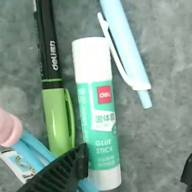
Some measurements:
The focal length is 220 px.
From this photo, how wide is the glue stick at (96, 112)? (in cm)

2.1 centimetres

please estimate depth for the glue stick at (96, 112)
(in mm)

122 millimetres

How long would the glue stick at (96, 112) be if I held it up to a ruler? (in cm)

8.7 centimetres

